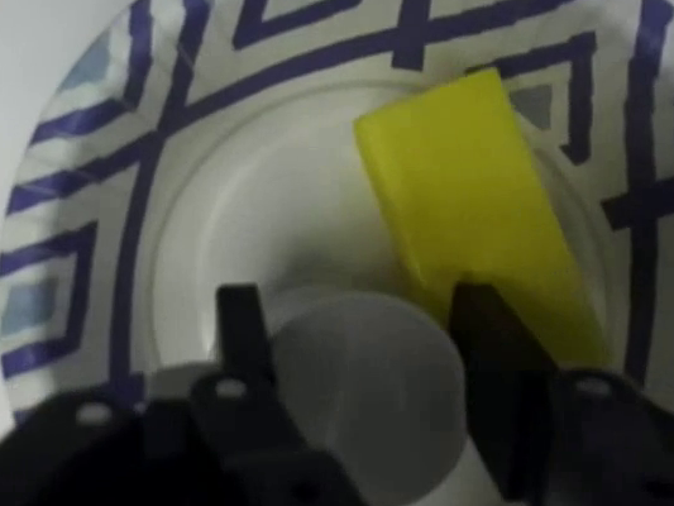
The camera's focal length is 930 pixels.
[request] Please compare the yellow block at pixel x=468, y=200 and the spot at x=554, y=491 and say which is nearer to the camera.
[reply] spot at x=554, y=491
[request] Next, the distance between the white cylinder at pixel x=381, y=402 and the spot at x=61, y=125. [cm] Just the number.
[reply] 7.9
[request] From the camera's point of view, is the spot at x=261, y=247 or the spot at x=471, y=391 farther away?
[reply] spot at x=261, y=247
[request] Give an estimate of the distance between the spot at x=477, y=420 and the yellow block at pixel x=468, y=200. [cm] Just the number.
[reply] 4.3
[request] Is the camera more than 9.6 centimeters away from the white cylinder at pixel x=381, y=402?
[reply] Yes
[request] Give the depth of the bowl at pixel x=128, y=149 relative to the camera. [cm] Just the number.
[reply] 18.2
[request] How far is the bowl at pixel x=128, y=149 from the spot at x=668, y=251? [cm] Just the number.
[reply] 10.7
